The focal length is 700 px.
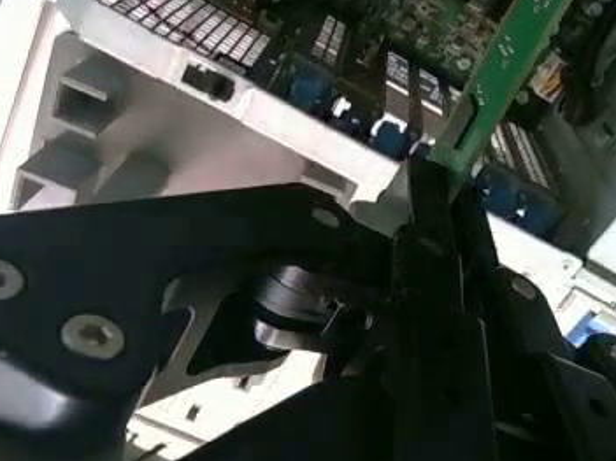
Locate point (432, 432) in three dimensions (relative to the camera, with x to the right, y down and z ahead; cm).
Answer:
(1.4, 2.2, 7.6)

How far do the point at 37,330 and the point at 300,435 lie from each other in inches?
1.19

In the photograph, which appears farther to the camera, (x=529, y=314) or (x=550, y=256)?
(x=550, y=256)

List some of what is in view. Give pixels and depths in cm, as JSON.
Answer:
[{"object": "green stick", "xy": [536, 18], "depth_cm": 15.2}]

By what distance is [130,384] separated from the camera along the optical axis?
0.07 m

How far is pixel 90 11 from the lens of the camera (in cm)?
26.4

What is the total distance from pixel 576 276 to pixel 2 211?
400mm

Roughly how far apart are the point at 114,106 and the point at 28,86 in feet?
0.22

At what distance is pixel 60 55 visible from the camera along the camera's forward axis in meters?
0.45

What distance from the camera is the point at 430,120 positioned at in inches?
13.10

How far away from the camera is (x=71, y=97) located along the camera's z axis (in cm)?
42.8

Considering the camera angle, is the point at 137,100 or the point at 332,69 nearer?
the point at 332,69

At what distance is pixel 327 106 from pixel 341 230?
20.4 cm

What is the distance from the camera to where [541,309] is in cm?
12.1

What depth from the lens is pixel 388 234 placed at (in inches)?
5.15

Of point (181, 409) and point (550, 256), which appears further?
point (181, 409)

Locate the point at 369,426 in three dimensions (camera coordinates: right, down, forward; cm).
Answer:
(0.7, 2.4, 8.3)

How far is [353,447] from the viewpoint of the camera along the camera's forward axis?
79 mm
